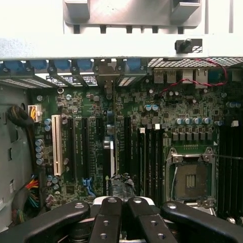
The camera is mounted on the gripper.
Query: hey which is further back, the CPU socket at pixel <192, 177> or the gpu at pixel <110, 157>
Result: CPU socket
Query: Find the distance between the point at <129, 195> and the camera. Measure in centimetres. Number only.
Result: 14
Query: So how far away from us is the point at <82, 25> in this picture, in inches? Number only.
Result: 12
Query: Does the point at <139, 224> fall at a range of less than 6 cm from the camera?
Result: no
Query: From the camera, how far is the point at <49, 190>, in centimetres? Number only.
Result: 29
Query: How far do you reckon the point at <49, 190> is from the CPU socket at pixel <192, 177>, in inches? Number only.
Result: 8
